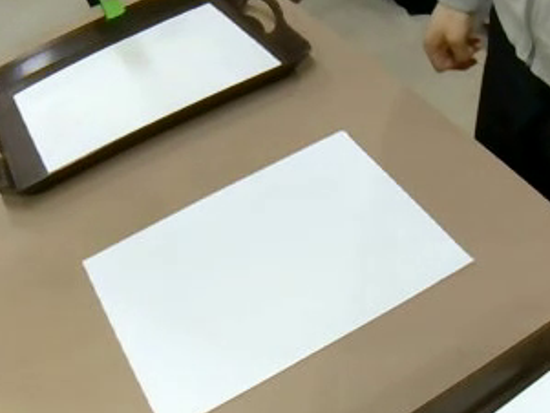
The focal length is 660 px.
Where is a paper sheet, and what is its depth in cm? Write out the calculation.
Location: (302, 251)
Endpoints: (123, 348), (406, 196)
Span in pixels = √((406 - 123)² + (348 - 196)²) = 321 px
True span ≈ 29.1 cm
Distance from the camera = focal length · true span / span in pixels = 660 · 29.1 / 321 = 59.8 cm
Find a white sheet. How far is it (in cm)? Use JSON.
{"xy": [196, 53], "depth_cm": 78.6}
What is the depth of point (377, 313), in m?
0.54
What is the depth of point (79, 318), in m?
0.58
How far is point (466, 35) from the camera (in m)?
0.76
